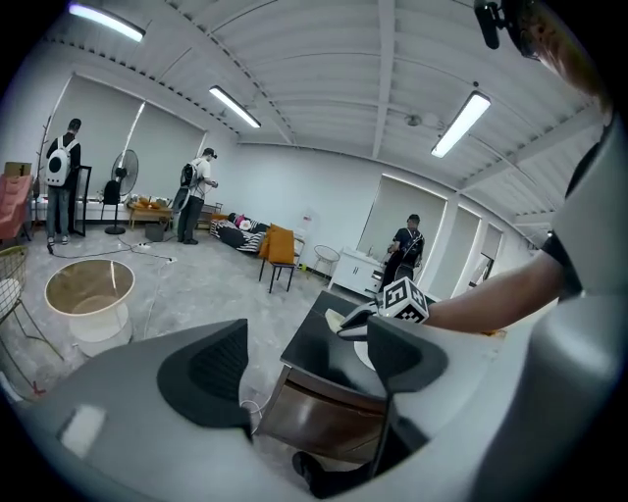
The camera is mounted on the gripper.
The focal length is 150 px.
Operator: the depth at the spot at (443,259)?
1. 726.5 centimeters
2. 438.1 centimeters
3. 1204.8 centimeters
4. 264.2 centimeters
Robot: 4.
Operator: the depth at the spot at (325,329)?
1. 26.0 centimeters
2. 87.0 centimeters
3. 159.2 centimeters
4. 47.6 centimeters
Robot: 4.
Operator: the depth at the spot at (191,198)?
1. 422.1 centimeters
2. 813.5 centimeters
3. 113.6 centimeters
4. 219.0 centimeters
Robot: 4.
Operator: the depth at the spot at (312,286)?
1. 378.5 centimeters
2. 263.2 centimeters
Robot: 2.
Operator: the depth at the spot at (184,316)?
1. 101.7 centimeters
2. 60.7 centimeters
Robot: 1.
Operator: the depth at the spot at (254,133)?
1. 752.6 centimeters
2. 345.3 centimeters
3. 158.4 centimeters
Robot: 2.
